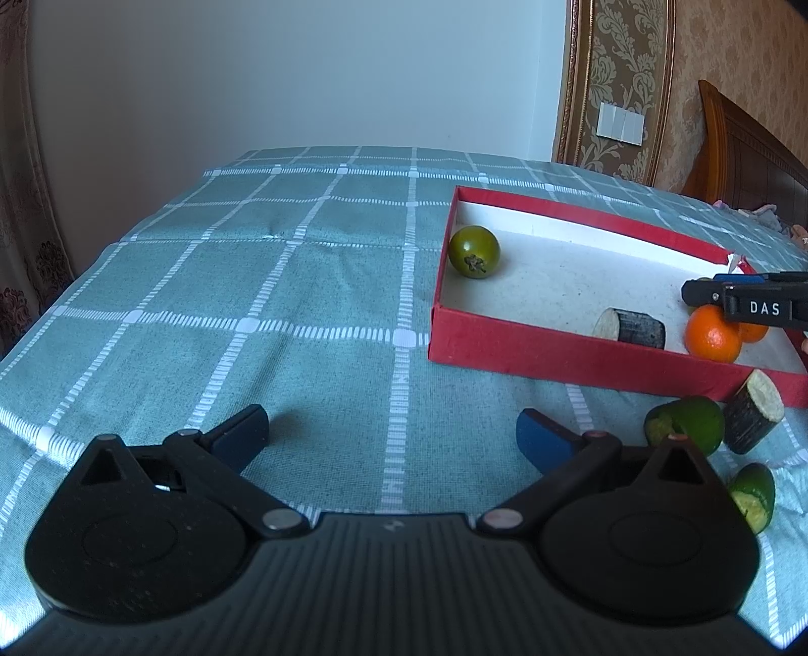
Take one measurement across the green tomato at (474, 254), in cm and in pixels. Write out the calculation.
Physical size ≈ 3.4 cm
Edges: (474, 225), (474, 278)
Size in the image = 278 - 225 = 53 px
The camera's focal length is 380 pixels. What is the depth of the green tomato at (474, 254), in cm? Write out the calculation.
Depth = focal length · physical size / size in the image = 380 · 3.4 / 53 = 24.4 cm
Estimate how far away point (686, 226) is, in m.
0.417
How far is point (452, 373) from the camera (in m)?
0.184
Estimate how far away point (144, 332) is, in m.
0.196
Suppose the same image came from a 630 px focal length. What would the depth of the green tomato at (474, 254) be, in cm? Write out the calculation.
Depth = focal length · physical size / size in the image = 630 · 3.4 / 53 = 40.4 cm
